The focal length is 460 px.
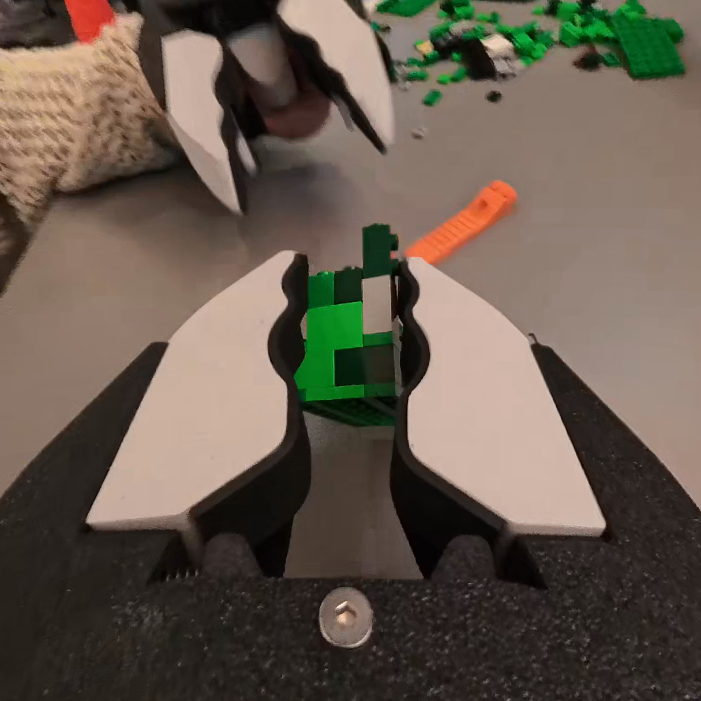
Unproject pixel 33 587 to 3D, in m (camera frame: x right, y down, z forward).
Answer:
(-0.037, 0.027, 0.059)

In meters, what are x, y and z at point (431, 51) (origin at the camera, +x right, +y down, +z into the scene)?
(0.066, -0.247, 0.349)

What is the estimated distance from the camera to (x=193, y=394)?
0.270 ft

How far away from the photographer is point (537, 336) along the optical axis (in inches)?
8.21

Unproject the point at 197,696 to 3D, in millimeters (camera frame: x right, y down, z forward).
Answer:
(-14, 32, 48)

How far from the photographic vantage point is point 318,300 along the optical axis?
133mm

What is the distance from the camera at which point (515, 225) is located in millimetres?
246

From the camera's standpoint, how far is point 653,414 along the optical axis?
183 millimetres

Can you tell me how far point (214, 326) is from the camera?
9.7 cm

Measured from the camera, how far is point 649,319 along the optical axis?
0.20m

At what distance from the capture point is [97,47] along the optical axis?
0.28 m

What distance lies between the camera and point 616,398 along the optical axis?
18.8 centimetres

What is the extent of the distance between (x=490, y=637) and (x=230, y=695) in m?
0.03
